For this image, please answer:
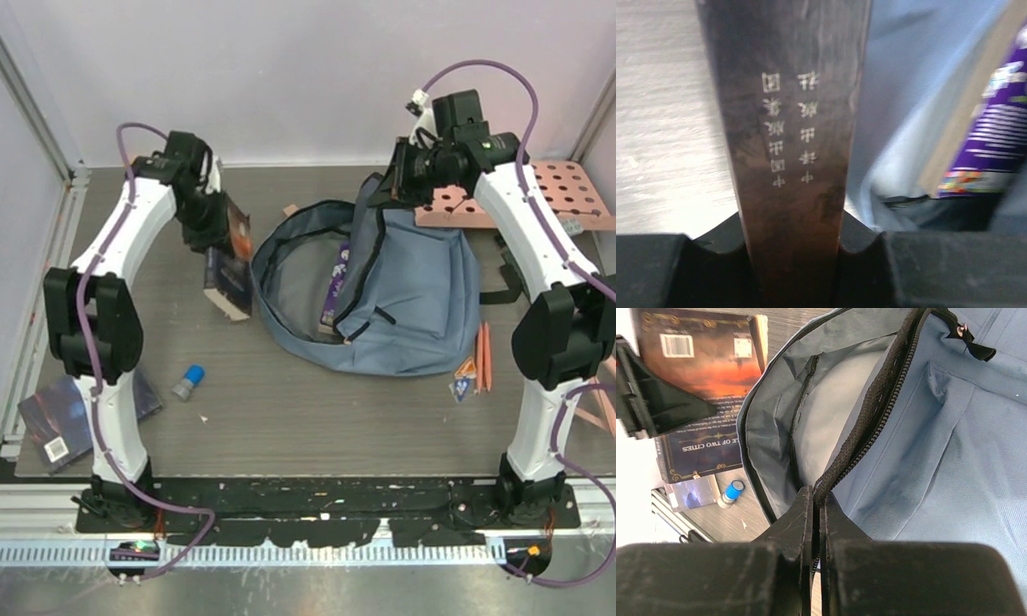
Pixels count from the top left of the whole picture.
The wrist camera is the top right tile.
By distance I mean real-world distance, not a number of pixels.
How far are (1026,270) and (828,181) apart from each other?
0.130 feet

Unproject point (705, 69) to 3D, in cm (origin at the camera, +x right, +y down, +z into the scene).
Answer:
(-8.9, -6.5, 20.5)

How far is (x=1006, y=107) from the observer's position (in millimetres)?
275

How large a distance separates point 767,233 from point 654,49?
184 millimetres

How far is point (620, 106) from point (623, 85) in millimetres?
18

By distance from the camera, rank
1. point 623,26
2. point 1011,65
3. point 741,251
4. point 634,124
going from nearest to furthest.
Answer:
point 741,251 → point 623,26 → point 634,124 → point 1011,65

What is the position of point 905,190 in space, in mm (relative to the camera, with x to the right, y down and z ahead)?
(95, 42, 326)

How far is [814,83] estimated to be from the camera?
0.173 feet

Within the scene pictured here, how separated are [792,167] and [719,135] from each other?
19.4cm

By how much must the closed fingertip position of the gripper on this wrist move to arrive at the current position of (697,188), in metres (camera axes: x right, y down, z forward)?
(-0.103, 0.014, 0.106)

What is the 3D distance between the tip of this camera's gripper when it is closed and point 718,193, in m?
0.147

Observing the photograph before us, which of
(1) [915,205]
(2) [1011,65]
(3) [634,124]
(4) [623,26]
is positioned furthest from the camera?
(1) [915,205]

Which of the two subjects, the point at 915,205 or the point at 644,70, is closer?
the point at 644,70

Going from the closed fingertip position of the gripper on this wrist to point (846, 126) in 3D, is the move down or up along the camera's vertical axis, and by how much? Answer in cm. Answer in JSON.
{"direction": "up", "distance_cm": 2.4}

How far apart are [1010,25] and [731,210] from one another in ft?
0.974

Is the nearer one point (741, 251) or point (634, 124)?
point (741, 251)

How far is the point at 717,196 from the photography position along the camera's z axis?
0.876 feet

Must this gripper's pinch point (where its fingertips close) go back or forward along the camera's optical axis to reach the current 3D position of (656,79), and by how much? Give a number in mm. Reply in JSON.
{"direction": "forward", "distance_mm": 48}

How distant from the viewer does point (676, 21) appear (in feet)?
0.601

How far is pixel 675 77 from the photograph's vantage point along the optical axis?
200 mm

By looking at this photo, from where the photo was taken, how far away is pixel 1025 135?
1.003ft

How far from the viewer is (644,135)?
21.4 centimetres

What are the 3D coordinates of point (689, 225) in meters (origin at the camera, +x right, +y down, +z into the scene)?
(-0.136, 0.073, 0.273)

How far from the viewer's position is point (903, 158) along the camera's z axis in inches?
11.87

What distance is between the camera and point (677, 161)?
23.5 centimetres

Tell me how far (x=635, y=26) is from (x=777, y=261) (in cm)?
19.1

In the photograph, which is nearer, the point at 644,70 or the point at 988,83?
the point at 644,70
